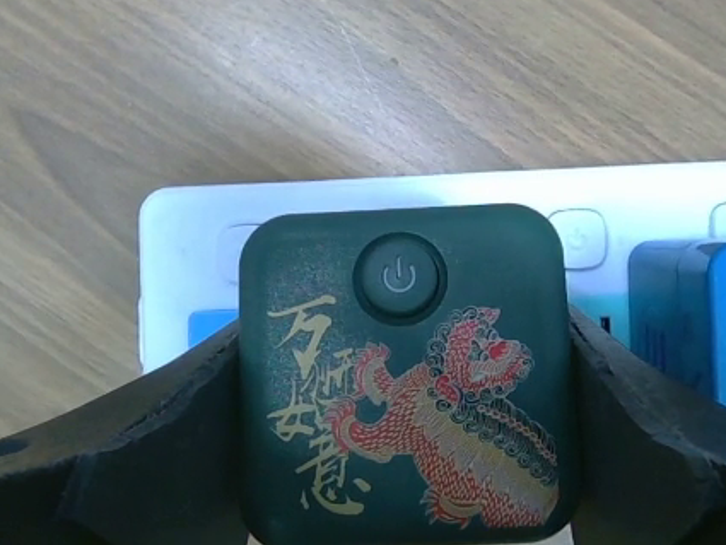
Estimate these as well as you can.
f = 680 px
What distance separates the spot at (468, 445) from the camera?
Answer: Approx. 0.102 metres.
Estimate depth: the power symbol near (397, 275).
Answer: Approx. 0.105 metres.
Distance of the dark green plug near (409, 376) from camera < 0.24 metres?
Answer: Yes.
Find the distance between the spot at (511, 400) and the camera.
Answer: Approx. 0.102 metres.
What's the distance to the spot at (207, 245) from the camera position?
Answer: Approx. 0.181 metres.
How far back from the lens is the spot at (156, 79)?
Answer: Approx. 0.198 metres.
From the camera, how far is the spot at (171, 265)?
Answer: Approx. 0.182 metres.
